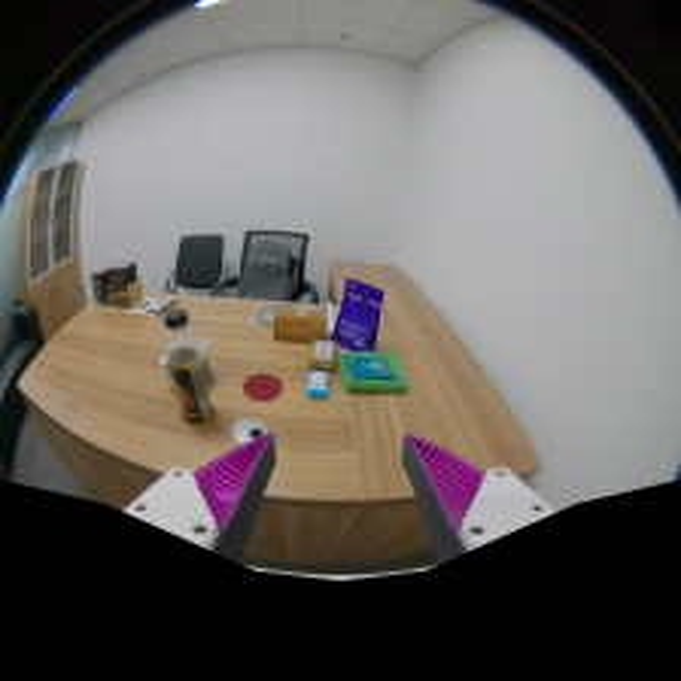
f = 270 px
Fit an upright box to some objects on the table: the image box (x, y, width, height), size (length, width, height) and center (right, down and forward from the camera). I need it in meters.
small blue box: [307, 371, 21, 27]; [0.074, 0.045, 0.023]; [-0.056, 0.103, 0.611] m

